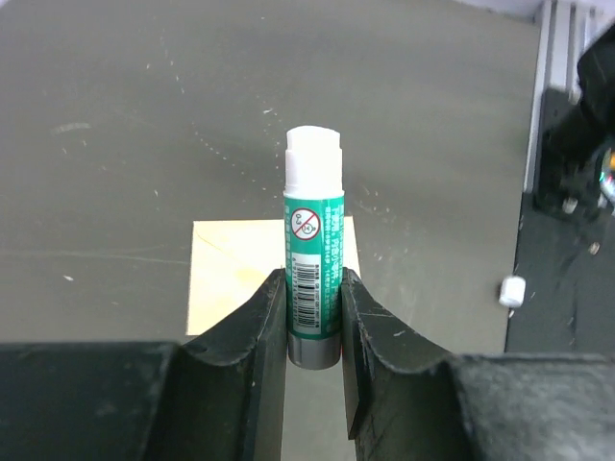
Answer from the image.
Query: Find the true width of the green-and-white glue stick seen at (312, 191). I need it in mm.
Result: The green-and-white glue stick seen at (312, 191): about 18 mm.
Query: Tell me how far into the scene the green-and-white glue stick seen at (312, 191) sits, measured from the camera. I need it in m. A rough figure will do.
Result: Depth: 0.11 m.
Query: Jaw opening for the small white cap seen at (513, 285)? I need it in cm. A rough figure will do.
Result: Maybe 2 cm.
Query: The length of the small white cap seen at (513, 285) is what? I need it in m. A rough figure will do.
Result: It's about 0.03 m long.
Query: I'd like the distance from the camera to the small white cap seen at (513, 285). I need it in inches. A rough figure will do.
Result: About 14 in.
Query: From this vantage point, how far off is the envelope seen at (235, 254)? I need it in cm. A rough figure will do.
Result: Depth: 37 cm.
